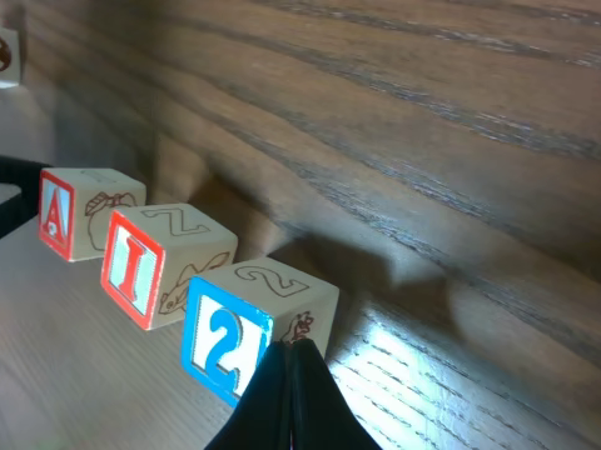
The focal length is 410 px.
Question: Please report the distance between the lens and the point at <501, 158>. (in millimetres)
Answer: 89 millimetres

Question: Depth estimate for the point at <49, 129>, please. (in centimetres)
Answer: 21.3 centimetres

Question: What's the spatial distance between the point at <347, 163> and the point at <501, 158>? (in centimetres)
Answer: 3.8 centimetres

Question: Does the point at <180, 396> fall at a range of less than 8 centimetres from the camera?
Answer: no

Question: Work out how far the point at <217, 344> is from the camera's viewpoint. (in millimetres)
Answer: 102 millimetres

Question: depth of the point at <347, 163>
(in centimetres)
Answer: 11.0 centimetres

